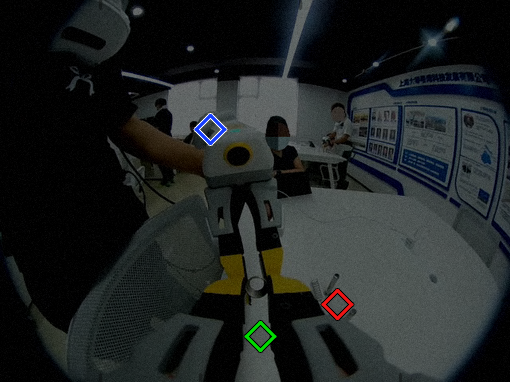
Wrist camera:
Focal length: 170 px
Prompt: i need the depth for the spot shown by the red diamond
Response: Approximately 0.252 meters.

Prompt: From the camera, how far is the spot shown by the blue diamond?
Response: Roughly 0.163 meters.

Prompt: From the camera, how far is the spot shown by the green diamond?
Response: I'd say 0.201 meters.

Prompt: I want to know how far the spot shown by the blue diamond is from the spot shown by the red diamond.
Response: It's about 0.362 meters.

